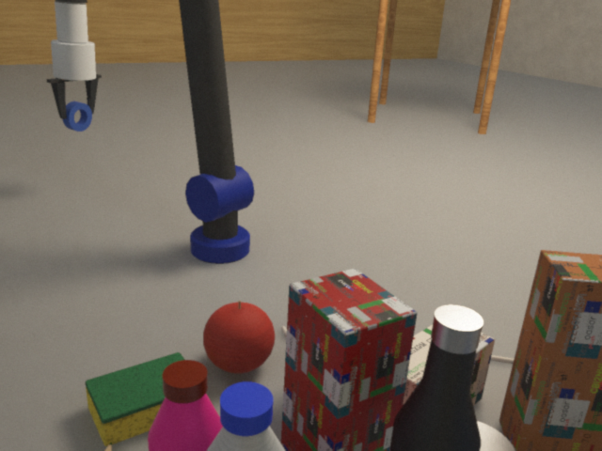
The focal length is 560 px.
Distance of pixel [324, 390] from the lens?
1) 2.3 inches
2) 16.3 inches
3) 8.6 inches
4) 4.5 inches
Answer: 2
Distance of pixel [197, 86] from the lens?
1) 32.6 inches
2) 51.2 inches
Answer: 1
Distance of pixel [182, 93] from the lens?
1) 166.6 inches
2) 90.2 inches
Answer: 2
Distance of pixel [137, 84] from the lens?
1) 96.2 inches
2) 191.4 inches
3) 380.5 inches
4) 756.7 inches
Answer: 1
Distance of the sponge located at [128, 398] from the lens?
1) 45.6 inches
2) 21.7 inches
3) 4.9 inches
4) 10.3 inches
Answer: 2
